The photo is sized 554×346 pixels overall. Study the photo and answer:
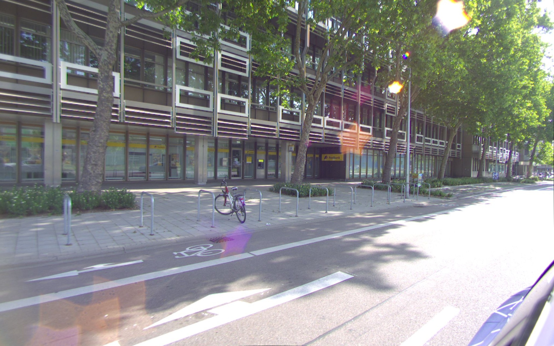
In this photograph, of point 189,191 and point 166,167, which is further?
point 166,167

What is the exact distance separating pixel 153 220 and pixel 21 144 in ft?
40.0

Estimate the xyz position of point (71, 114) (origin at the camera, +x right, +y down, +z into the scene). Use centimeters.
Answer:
(-879, -231, 1245)

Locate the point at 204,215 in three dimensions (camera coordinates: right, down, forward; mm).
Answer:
(-2050, 1310, 8536)

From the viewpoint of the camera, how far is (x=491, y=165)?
51745mm

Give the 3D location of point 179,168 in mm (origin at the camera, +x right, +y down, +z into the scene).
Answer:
(-6695, -104, 20473)

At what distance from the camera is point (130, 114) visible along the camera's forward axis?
14026 mm

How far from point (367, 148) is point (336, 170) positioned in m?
5.06

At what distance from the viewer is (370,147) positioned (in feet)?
98.7

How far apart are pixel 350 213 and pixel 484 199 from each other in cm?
1047

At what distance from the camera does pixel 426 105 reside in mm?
30593

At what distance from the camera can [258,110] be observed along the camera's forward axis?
20360 millimetres

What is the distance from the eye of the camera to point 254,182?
20791mm

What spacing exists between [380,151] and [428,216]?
23.2 m

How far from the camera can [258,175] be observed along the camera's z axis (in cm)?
2453

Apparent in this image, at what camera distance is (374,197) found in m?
13.8

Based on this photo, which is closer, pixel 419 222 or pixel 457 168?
pixel 419 222

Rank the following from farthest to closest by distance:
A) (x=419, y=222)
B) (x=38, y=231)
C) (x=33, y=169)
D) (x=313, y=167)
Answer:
1. (x=313, y=167)
2. (x=33, y=169)
3. (x=419, y=222)
4. (x=38, y=231)

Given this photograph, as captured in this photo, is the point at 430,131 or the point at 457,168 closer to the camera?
the point at 430,131

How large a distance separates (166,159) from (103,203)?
10785 mm

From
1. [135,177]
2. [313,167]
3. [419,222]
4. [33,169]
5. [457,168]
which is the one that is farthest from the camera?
[457,168]

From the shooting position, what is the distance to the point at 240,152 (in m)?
23.2

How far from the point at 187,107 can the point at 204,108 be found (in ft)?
3.85
